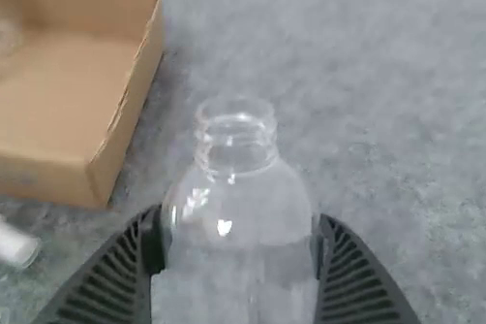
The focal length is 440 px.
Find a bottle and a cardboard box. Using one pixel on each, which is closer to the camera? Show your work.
Bottle: at (235, 289), depth ≈ 12.4 cm
Cardboard box: at (46, 135), depth ≈ 28.7 cm
Comparison: 12.4 < 28.7
Closer to the camera: bottle
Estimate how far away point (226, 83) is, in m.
0.313
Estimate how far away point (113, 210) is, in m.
0.256
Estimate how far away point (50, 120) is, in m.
0.295
